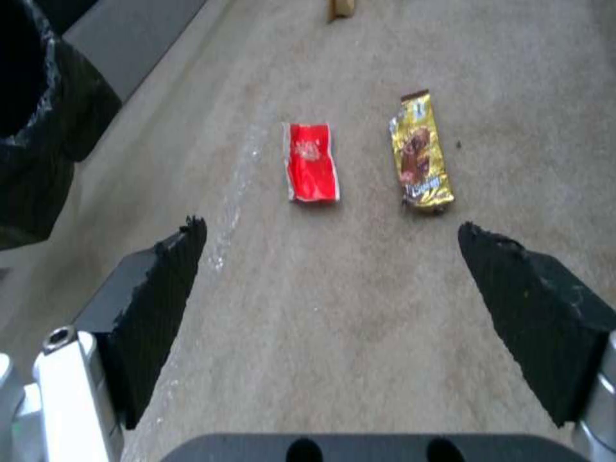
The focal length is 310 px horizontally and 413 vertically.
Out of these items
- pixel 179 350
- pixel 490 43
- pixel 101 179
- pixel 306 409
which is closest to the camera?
pixel 306 409

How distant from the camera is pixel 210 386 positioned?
16.58 inches

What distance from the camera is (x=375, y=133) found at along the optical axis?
1.899 ft

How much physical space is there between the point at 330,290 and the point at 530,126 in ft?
1.221

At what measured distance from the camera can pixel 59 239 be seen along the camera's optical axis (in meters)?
0.685

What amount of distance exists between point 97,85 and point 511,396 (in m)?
0.632

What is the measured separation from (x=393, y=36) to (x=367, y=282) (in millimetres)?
501

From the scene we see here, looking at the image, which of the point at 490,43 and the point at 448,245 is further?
the point at 490,43

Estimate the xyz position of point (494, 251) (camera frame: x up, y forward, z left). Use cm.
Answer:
(-0.4, 10.1, -6.0)

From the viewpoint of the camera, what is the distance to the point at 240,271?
0.504 meters

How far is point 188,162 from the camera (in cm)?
69.4

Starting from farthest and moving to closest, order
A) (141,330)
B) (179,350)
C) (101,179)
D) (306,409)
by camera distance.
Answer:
(101,179)
(179,350)
(306,409)
(141,330)

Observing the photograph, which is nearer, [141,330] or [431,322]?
[141,330]

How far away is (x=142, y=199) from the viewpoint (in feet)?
2.210

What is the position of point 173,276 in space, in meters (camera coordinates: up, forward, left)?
(-0.010, 0.100, 0.043)

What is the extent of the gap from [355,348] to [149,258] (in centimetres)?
33.4

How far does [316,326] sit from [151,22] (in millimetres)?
969

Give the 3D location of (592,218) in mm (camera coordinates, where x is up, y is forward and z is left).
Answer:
(15, 393, -358)

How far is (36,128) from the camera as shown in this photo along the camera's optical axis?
37.2cm

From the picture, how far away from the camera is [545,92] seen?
517 millimetres

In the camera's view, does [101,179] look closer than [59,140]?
No

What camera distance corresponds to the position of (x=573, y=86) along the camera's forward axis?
50.8 cm

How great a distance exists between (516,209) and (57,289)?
80.0 cm
